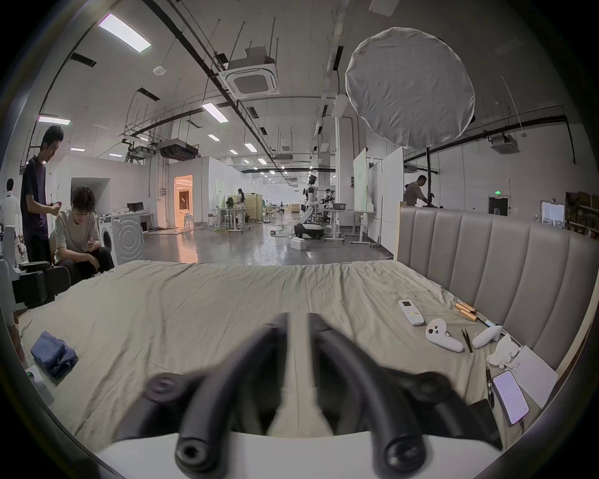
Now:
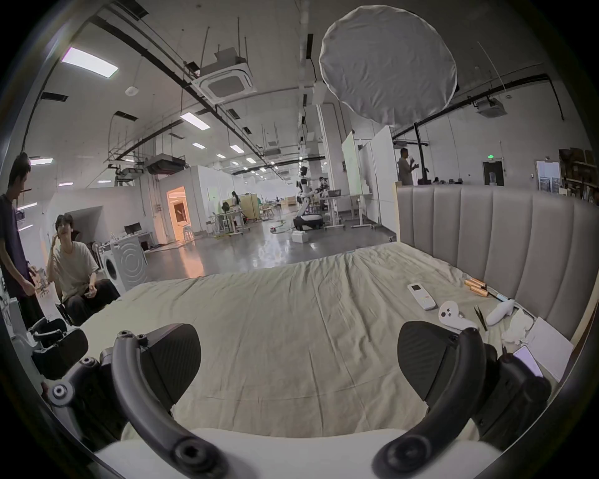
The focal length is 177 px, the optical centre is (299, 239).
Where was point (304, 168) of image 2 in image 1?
[313, 177]
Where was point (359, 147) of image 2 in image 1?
[370, 165]
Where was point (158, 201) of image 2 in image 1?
[165, 185]
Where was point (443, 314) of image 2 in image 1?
[430, 331]
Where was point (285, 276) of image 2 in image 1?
[280, 275]
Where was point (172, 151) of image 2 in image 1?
[187, 138]
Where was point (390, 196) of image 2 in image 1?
[393, 217]
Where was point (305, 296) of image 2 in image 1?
[296, 296]
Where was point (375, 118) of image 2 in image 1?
[390, 138]
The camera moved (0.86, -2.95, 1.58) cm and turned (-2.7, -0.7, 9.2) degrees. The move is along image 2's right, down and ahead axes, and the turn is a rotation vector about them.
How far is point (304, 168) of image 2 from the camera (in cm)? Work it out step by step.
Match in image 1: (313, 177)
Lens distortion: small
Without the rotation = (313, 177) rotated by (2.7, 0.7, -9.2) degrees = (304, 166)
Shift in y = 166 − 168 = -2 px, too small to triangulate
Estimated depth ≈ 395.5 cm
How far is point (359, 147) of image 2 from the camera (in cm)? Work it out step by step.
Match in image 1: (370, 165)
Lens distortion: too large to triangulate
Estimated depth ≈ 372.1 cm
